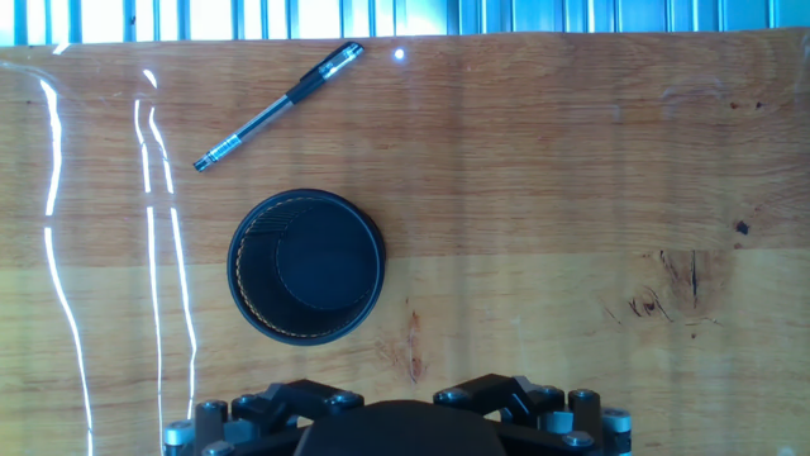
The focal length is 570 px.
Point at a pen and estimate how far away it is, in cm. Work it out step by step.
Location: (347, 52)
Opposite edges: (198, 170), (357, 44)
Apparent size = sqrt((357 - 198)**2 + (170 - 44)**2) = 203 px
Physical size ~ 14.7 cm
Depth = focal length * physical size / apparent size = 570 * 14.7 / 203 = 41.3 cm
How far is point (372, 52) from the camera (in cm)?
42.0
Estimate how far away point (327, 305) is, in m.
0.417
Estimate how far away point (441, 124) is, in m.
0.421
